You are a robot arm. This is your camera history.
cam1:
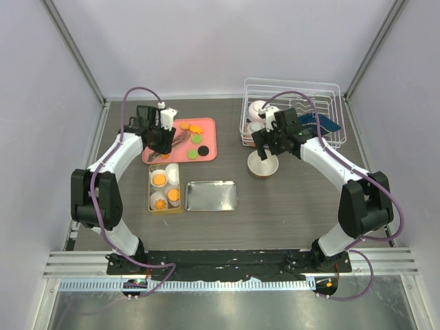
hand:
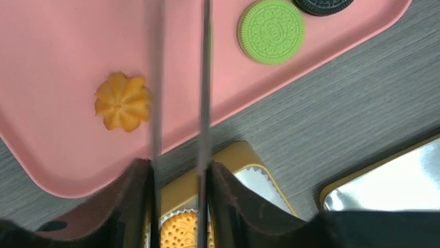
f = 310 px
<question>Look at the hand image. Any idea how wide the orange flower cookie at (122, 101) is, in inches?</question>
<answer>I'd put it at 1.6 inches.</answer>
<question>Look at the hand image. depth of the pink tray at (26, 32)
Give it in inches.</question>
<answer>The pink tray at (26, 32) sits about 8.7 inches away.</answer>
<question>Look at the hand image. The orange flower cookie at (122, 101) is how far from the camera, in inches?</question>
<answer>It's roughly 8.7 inches from the lens.</answer>
